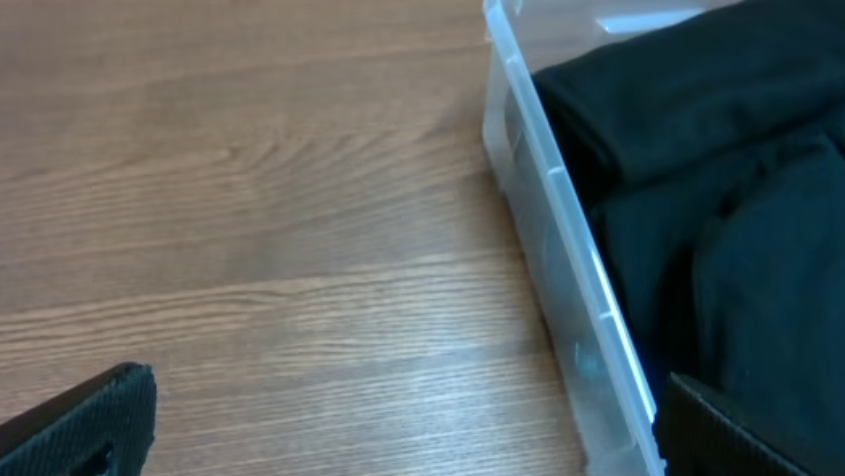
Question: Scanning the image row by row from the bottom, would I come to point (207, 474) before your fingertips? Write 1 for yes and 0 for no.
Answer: 1.

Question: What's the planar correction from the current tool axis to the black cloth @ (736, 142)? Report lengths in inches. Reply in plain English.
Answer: To center the black cloth @ (736, 142) on the tool axis, the gripper moves 7.6 inches to the right and 1.0 inches down.

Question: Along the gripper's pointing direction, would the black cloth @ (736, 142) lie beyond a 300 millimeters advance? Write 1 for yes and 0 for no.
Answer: 0

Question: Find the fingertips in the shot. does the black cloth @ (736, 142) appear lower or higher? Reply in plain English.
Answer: In the shot, the black cloth @ (736, 142) appears higher than the fingertips.

